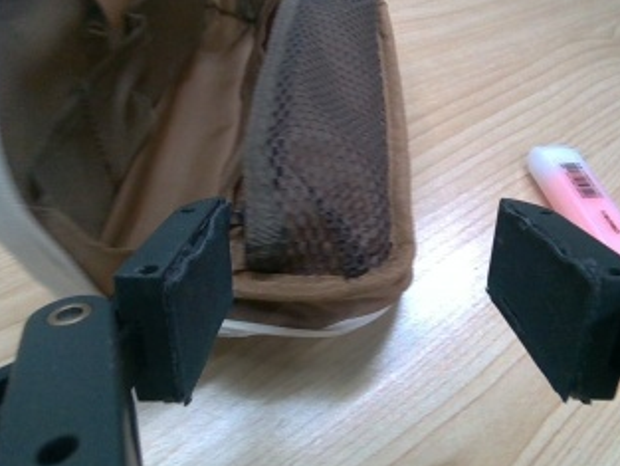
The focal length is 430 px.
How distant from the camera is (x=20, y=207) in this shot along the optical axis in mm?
97

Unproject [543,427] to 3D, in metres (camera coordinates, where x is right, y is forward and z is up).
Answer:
(0.080, 0.142, -0.067)

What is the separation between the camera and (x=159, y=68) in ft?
0.631

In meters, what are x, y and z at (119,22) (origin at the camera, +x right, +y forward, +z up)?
(-0.063, 0.147, 0.070)

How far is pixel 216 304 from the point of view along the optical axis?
93mm

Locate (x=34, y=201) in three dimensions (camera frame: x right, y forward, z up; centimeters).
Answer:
(-6.2, 10.1, 0.7)

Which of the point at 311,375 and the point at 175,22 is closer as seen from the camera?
the point at 311,375

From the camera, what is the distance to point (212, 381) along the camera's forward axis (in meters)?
0.150

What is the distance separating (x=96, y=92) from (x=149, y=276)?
95 mm

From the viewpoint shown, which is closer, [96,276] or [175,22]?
[96,276]

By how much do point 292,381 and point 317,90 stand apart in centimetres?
11.0

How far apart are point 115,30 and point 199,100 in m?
0.086

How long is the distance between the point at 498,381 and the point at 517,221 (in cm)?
8.5

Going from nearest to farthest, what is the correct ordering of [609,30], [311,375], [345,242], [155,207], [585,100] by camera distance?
1. [345,242]
2. [311,375]
3. [155,207]
4. [585,100]
5. [609,30]

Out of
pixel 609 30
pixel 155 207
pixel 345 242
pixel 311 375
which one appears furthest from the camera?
pixel 609 30

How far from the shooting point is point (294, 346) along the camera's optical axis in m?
0.158

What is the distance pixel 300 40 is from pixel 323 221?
0.302 feet

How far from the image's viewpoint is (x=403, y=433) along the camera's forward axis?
140mm

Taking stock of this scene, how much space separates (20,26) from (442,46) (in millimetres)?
264

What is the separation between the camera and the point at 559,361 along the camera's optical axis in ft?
0.255

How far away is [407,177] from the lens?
159 millimetres

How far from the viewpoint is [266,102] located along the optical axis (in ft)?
0.510

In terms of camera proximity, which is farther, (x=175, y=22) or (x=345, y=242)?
(x=175, y=22)
